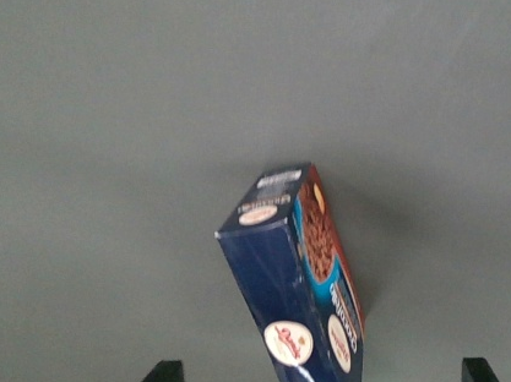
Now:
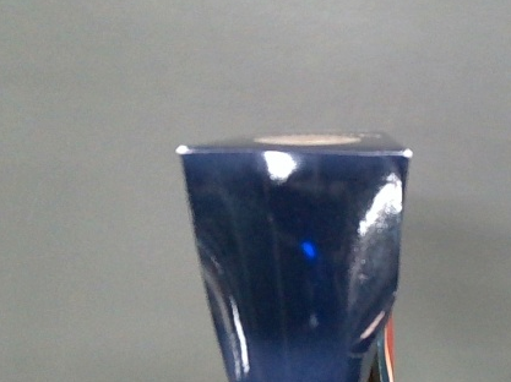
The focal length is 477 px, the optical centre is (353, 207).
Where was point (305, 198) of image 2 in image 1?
moved
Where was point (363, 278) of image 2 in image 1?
moved
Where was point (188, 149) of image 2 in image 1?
moved
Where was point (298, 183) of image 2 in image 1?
moved
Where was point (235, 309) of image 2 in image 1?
moved
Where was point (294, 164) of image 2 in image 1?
moved
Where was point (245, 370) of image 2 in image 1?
moved
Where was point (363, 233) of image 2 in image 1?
moved
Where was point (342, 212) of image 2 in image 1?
moved
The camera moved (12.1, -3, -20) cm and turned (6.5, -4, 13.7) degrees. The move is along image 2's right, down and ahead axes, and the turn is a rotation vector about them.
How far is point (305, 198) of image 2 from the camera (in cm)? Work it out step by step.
Same point in image 1: it moved, so can't triangulate
Depth by eye ≈ 7.6 cm
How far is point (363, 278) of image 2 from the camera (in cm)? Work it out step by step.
Same point in image 1: it moved, so can't triangulate
Depth by eye ≈ 8.6 cm
